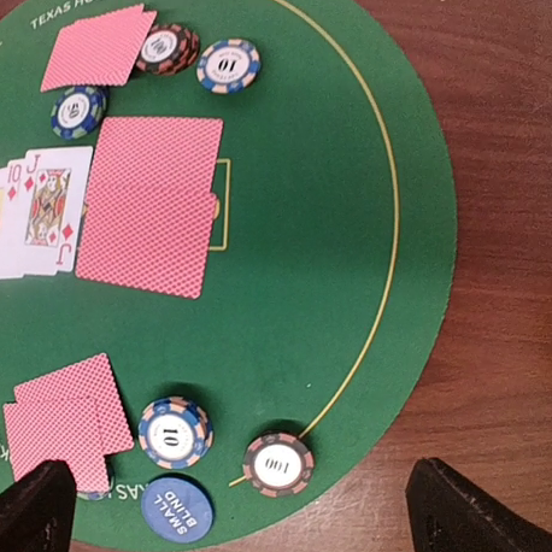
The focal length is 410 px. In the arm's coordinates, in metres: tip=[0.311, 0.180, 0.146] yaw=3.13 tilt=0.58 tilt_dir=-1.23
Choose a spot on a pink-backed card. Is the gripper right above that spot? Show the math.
Pink-backed card: pixel (45, 432)
Spot straight below the gripper: (294, 397)
Error right in the picture ≈ -0.170 m
Error up in the picture ≈ -0.033 m
Picture right, in the arm's axes = (cos(yaw), sin(yaw)) = (cos(3.13), sin(3.13)) = (-1.000, 0.012)
Picture up, in the arm's axes = (-sin(yaw), cos(yaw)) = (-0.012, -1.000)
Move = error right × picture right + error up × picture up = -0.170 × (-1.000, 0.012) + (-0.033) × (-0.012, -1.000) = (0.170, 0.031) m
Goal = tip + move = (0.311, 0.180) + (0.170, 0.031) = (0.481, 0.211) m
Distance to move = √(0.170² + 0.031²) = 0.173 m
Lined up (within 0.02 m)? 0.173 ≥ 0.02, so no
